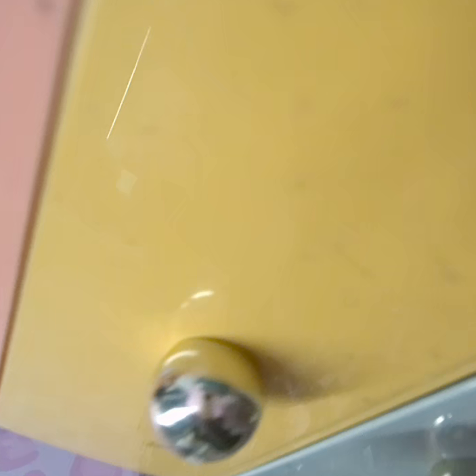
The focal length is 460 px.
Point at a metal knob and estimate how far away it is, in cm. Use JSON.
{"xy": [206, 404], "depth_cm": 8.0}
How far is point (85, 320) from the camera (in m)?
0.084
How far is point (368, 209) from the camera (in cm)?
5.2
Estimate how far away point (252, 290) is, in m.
0.068
